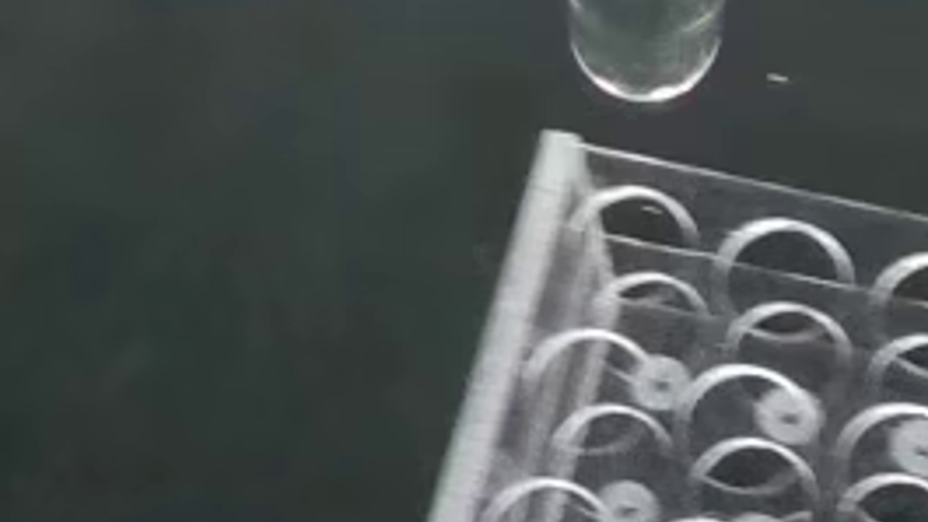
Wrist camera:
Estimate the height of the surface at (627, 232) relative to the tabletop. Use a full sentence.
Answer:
The surface at (627, 232) is 4.0 cm above the tabletop.
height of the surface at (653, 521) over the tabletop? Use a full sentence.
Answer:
The surface at (653, 521) is 0.0 cm above the tabletop.
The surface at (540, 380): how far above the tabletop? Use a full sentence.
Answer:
The surface at (540, 380) is 5.9 cm above the tabletop.
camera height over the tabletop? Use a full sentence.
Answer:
The camera is 38.0 cm above the tabletop.
